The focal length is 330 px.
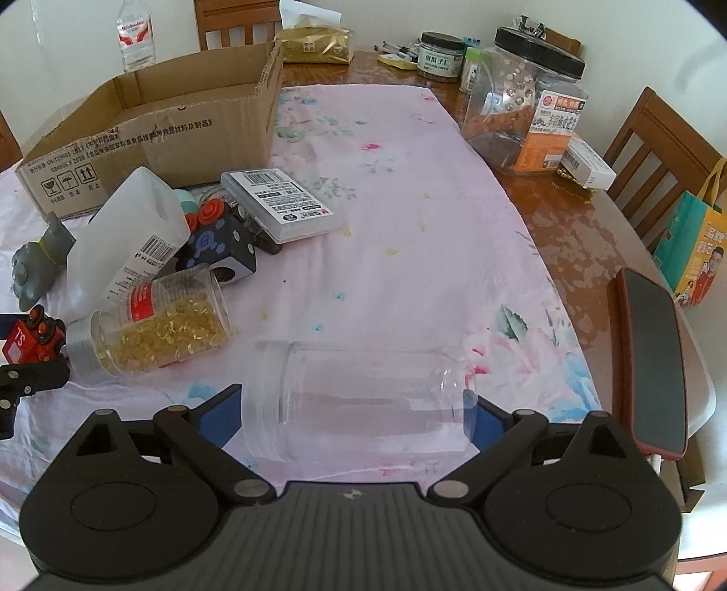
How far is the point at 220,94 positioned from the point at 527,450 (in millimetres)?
474

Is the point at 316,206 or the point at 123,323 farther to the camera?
the point at 316,206

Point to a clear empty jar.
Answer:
(373,399)

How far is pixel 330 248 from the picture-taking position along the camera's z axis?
223 millimetres

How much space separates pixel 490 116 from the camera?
282 millimetres

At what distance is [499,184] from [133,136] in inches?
12.51

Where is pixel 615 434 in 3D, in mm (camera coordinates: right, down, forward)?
(69, 32, 64)

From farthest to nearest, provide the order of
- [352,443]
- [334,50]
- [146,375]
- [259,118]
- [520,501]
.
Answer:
[334,50]
[259,118]
[146,375]
[352,443]
[520,501]

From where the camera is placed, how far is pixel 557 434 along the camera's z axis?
0.077 metres

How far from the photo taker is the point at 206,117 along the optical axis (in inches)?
7.94

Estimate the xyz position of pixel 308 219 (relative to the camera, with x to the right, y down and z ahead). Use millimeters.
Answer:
(-28, -59, 212)

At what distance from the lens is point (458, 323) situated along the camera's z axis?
0.645 ft

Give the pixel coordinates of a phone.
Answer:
(649, 364)

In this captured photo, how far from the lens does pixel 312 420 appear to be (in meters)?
0.112

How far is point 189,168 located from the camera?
0.769ft

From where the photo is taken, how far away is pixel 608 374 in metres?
0.182

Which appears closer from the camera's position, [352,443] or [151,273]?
[352,443]

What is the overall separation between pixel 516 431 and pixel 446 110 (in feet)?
1.363

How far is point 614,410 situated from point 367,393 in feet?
0.595
